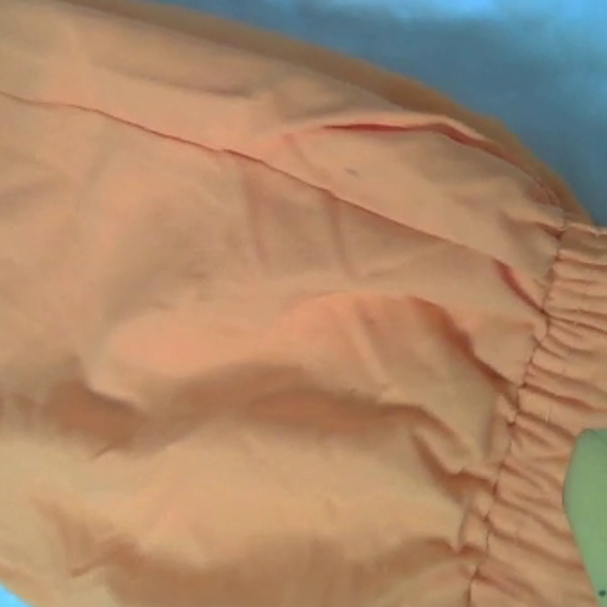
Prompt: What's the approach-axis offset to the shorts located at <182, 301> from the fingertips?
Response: 152 mm

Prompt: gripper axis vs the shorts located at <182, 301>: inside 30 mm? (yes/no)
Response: no

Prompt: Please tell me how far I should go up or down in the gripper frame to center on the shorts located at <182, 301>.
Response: down: 76 mm

